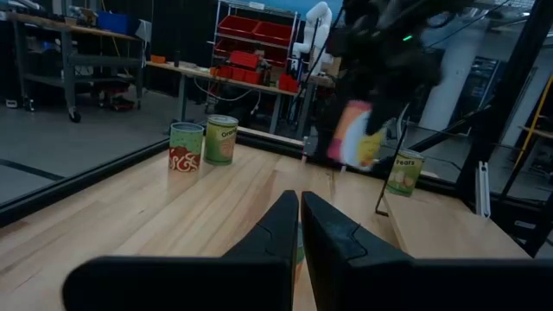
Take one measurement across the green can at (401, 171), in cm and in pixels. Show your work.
Physical span ≈ 6.2 cm
Endpoints: (392, 168), (418, 178)
Span in pixels = sqrt((418 - 392)^2 + (178 - 168)^2) = 28 px
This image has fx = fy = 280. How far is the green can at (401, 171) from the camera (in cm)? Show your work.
Depth = focal length * physical span / span in pixels = 280 * 6.2 / 28 = 62.0 cm
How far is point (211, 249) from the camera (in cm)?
36.4
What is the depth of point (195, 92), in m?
3.640
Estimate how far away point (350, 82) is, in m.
0.420
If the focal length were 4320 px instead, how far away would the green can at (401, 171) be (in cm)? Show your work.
Depth = focal length * physical span / span in pixels = 4320 * 6.2 / 28 = 956.6 cm
